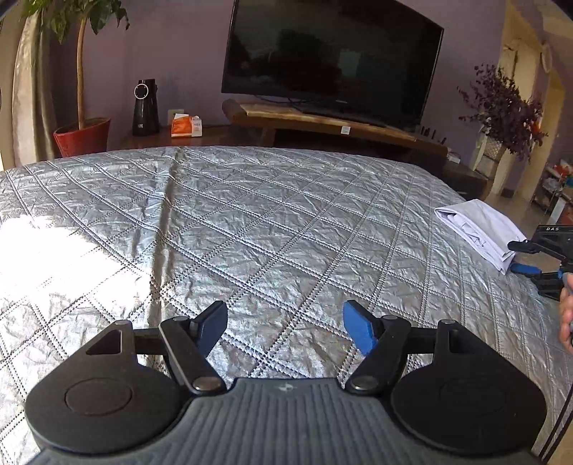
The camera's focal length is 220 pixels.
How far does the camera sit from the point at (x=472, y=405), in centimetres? About 4.1 centimetres.
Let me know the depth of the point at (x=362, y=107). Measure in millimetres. About 1124 millimetres.
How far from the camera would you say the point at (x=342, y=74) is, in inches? About 39.2 inches.
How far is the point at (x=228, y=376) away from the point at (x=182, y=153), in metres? About 0.415 metres.
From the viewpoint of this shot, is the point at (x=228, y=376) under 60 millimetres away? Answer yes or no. No.
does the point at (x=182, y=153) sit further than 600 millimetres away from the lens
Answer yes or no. No.
